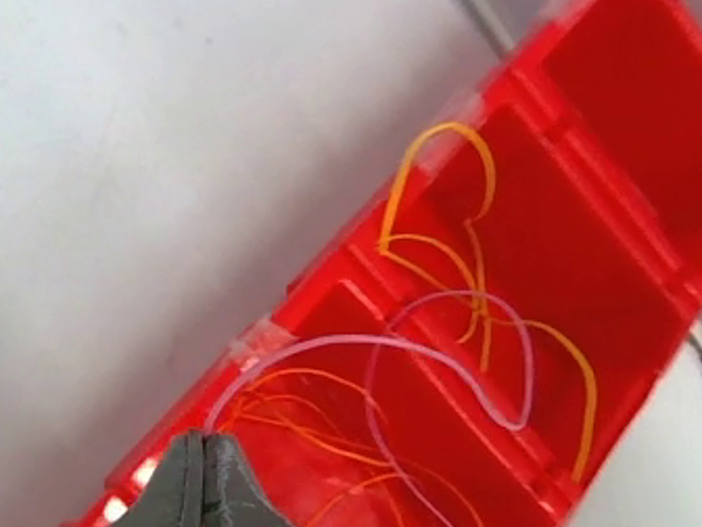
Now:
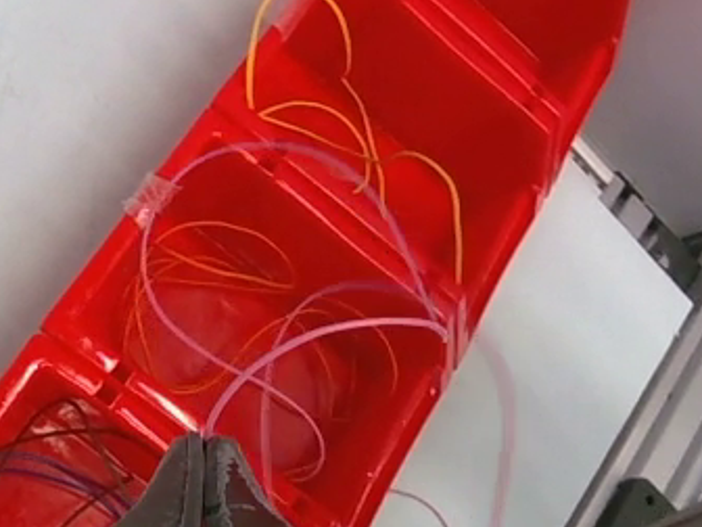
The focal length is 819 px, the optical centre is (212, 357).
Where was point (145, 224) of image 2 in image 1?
[250, 374]
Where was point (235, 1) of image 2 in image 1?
[360, 115]
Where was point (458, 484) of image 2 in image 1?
out of view
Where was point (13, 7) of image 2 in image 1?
[128, 90]
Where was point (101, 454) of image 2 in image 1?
out of view
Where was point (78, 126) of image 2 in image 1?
[177, 229]
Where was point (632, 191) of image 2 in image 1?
out of view
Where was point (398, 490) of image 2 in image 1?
out of view
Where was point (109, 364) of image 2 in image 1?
out of view
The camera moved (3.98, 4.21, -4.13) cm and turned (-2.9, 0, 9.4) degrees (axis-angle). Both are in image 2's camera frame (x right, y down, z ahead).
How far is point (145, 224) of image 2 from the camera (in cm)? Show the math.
In image 1: (250, 374)
Lens distortion: small
Corrected for the turn = (250, 374) rotated by (2.9, 0, -9.4) degrees = (249, 326)
Parallax in x = 249 - 145 = 104 px
Pixels from centre = 249 - 212 = 37 px
Depth = (focal length * move right - pixels from centre * move ahead) / parallax = (819 * 3.98 - 37 * (-4.13)) / 104 = (3259.62 - (-152.81)) / 104 = 3412.43 / 104 = 32.8 cm
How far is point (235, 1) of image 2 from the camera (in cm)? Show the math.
In image 1: (360, 115)
Lens distortion: small
Corrected for the turn = (360, 115) rotated by (2.9, 0, -9.4) degrees = (317, 48)
Parallax in x = 317 - 235 = 82 px
Pixels from centre = 317 - 212 = 105 px
Depth = (focal length * move right - pixels from centre * move ahead) / parallax = (819 * 3.98 - 105 * (-4.13)) / 82 = (3259.62 - (-433.65)) / 82 = 3693.27 / 82 = 45.0 cm
